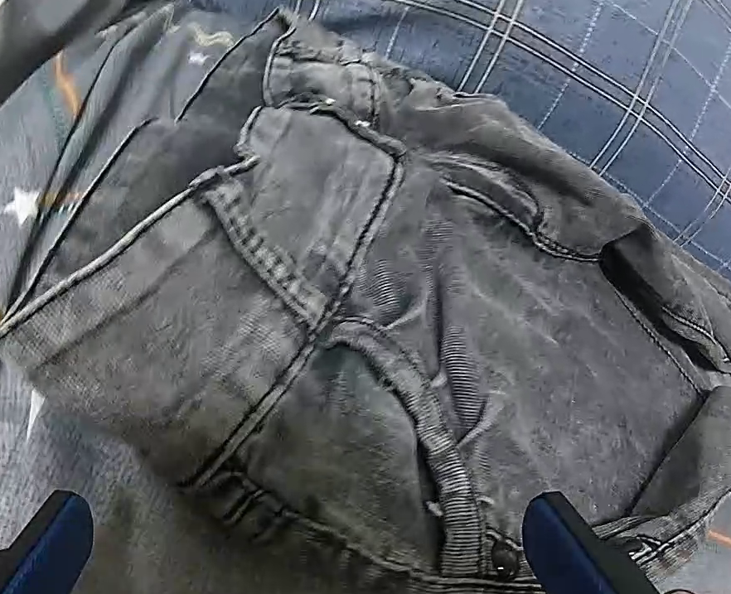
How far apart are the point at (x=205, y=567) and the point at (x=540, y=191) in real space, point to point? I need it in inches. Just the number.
9.8
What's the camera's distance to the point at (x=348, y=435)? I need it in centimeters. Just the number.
15.1
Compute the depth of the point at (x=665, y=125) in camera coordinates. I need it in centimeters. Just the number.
43.4
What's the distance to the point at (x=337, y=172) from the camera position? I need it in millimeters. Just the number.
203
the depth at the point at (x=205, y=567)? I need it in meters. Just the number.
0.129
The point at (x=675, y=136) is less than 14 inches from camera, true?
No
